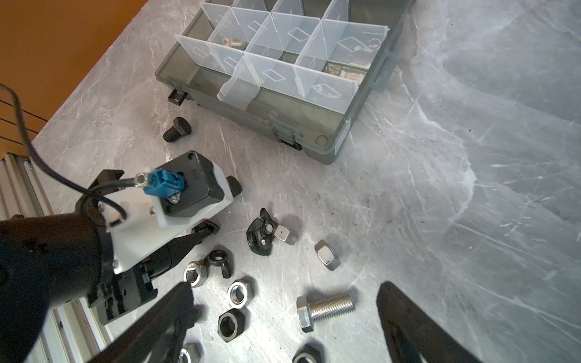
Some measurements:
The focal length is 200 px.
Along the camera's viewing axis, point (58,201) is fifteen inches out.
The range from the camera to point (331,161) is nine inches.
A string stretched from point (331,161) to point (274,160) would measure three inches.
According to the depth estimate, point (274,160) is ten inches from the camera.
